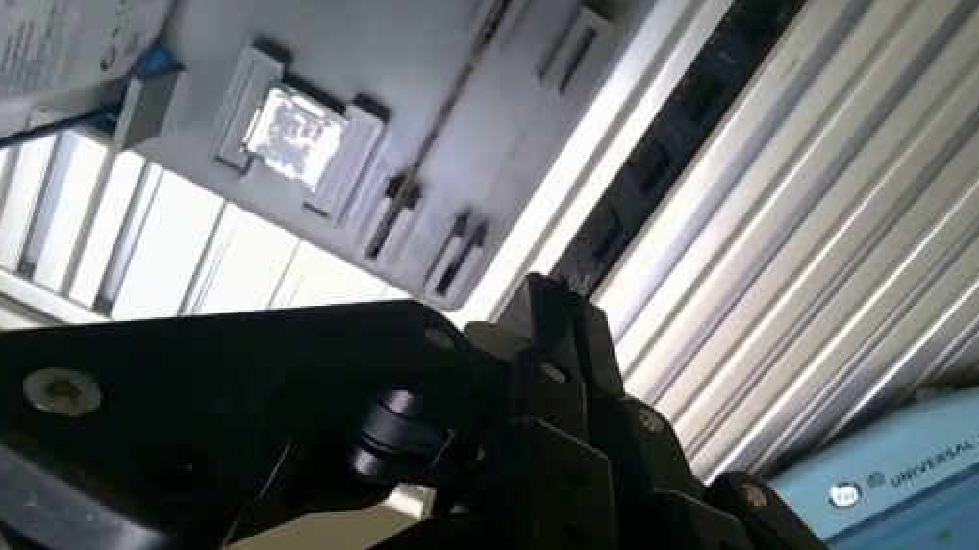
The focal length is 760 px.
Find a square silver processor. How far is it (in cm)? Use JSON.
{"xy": [293, 135], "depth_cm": 33.1}
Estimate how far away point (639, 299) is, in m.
0.391
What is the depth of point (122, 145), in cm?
30.8
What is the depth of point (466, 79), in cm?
33.2
